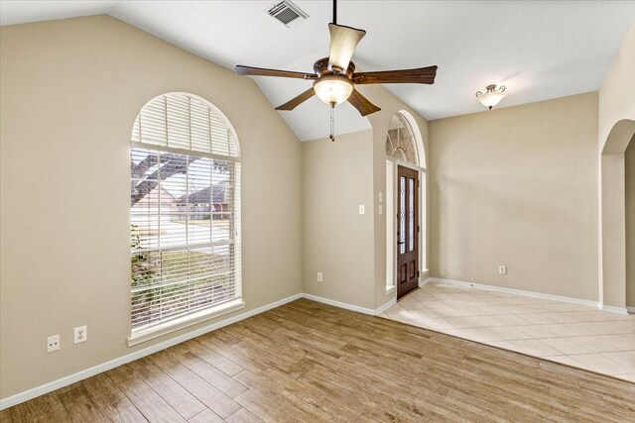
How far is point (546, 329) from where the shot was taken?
10.4 ft

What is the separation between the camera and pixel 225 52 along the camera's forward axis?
2977 millimetres

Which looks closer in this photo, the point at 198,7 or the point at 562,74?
the point at 198,7

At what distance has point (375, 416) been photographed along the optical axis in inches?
74.0

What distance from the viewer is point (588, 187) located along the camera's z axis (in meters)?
3.97

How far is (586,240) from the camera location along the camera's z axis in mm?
3986

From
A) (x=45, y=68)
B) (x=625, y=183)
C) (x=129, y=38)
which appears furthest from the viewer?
(x=625, y=183)

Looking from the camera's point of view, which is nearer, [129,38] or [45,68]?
[45,68]

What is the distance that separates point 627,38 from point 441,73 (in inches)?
61.2

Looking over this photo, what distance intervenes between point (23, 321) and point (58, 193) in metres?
0.95

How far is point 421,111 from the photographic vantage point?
4750 mm

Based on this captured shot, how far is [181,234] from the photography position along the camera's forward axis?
296 centimetres

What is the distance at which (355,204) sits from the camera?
382cm

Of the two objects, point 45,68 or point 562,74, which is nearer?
point 45,68

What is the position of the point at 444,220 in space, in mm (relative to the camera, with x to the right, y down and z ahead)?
(2295, 161, 5109)

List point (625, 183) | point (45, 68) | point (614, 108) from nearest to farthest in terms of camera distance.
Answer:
point (45, 68)
point (614, 108)
point (625, 183)

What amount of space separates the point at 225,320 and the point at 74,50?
2907mm

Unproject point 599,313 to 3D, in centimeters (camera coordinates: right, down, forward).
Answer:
(360, 130, 362)

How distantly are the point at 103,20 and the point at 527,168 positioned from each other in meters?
5.50

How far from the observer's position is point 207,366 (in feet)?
8.16

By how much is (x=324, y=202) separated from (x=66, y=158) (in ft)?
9.30

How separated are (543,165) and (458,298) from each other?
7.76ft

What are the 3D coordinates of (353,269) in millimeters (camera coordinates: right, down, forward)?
(490, 792, 3840)
